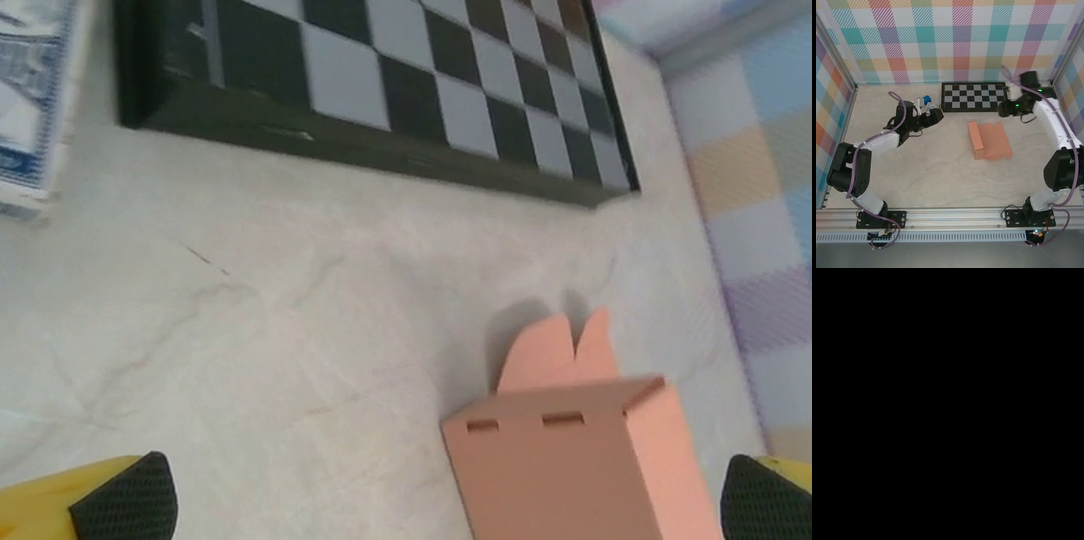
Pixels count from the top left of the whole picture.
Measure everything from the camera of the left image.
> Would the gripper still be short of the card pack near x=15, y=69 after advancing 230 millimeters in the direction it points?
No
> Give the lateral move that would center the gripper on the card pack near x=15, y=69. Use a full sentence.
The side-to-side move that centers the gripper on the card pack near x=15, y=69 is 129 millimeters left.
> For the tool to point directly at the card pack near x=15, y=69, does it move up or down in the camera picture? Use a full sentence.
In this camera frame, the fingers aim at the card pack near x=15, y=69 once they move up.
